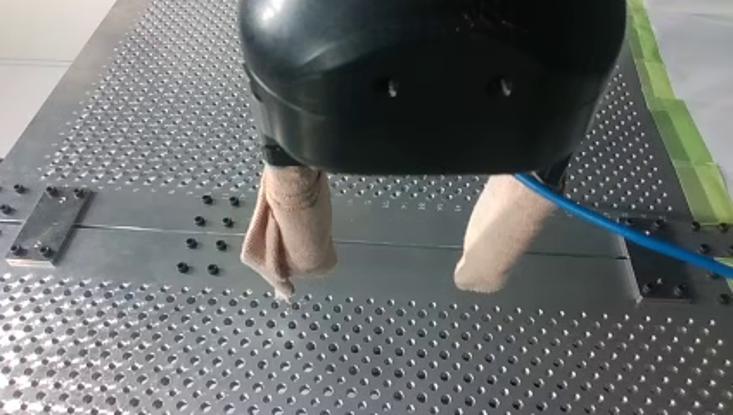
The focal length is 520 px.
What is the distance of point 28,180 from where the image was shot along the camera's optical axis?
595 mm

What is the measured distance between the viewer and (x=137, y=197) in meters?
0.582

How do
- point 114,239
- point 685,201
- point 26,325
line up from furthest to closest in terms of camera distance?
point 685,201, point 114,239, point 26,325

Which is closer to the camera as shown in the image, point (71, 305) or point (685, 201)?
point (71, 305)

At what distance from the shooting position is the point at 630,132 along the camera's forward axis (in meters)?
0.655

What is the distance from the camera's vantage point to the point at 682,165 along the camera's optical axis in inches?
24.43

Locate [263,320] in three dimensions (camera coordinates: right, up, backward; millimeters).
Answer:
(-102, -90, -490)

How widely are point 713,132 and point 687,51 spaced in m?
0.183

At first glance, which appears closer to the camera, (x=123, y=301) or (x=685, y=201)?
(x=123, y=301)

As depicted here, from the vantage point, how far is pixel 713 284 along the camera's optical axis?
518 millimetres

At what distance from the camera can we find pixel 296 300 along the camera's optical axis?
1.650 feet

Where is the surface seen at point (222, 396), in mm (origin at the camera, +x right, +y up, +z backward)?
(-127, -146, -444)

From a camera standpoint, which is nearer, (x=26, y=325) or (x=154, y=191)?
(x=26, y=325)

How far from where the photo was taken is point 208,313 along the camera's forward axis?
19.43 inches

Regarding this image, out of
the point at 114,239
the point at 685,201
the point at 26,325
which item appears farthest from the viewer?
the point at 685,201

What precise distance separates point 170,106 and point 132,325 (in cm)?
31.6

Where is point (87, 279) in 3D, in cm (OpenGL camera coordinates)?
(-27.9, -5.4, -51.6)

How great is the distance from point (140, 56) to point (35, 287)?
384 millimetres

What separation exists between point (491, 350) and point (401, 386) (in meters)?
0.089

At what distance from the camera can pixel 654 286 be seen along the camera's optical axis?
512 mm

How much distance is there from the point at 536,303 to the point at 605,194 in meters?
0.175

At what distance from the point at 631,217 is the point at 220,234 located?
1.447ft

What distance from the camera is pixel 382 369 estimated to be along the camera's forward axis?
460 mm
